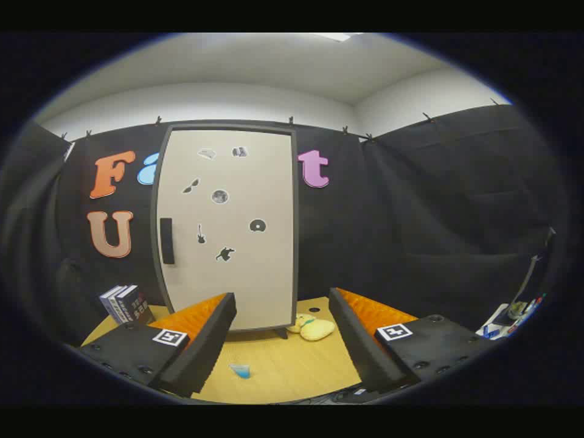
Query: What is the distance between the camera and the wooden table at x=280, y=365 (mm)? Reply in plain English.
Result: The camera is 483 mm from the wooden table at x=280, y=365.
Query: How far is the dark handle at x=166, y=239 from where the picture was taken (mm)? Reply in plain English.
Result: The dark handle at x=166, y=239 sits about 462 mm away.
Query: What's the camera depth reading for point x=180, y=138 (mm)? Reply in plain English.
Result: I'd say 513 mm.
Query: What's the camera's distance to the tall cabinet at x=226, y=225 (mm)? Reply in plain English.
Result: Looks like 547 mm.
